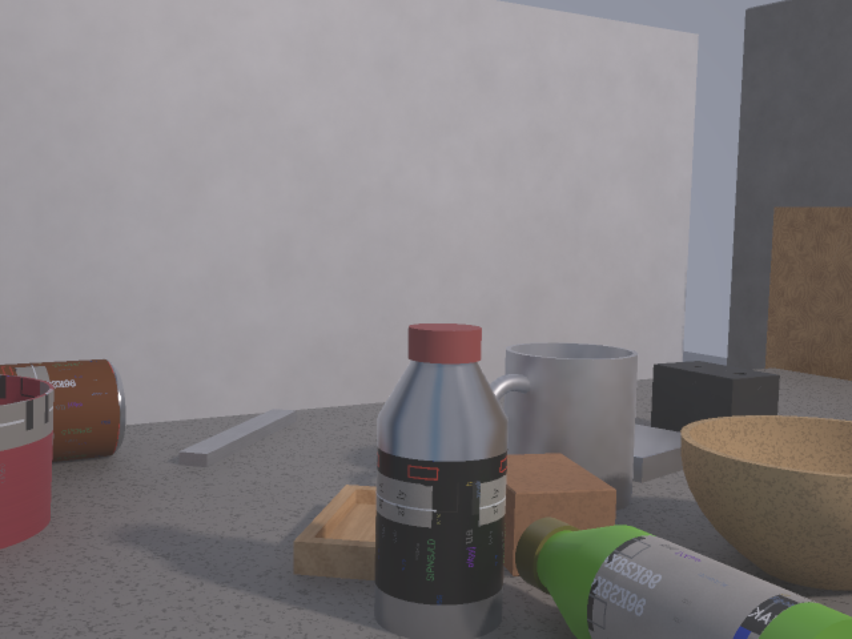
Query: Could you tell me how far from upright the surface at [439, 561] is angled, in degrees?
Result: 0
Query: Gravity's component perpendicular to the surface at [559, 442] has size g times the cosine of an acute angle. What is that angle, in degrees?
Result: 90
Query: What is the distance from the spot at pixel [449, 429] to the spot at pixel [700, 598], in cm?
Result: 11
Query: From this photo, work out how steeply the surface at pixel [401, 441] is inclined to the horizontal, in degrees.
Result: 90
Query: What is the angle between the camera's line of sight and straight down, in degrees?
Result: 84
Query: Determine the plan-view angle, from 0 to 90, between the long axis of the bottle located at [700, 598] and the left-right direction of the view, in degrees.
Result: 60
